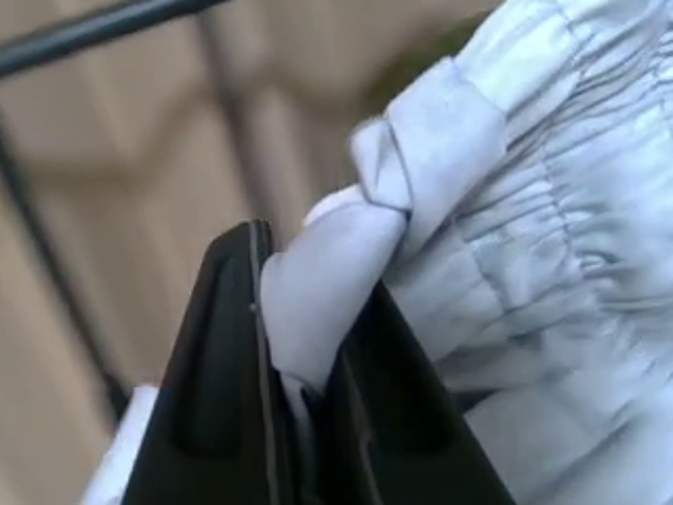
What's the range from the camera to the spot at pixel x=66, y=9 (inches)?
25.1 inches
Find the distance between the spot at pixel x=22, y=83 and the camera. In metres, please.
0.616 metres
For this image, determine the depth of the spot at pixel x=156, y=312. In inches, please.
31.3 inches
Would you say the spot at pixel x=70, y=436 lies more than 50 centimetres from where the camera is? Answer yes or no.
yes
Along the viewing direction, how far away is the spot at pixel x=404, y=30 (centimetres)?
66.2 centimetres
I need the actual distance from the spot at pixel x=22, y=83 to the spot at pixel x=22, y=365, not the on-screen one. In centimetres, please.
34.2 centimetres
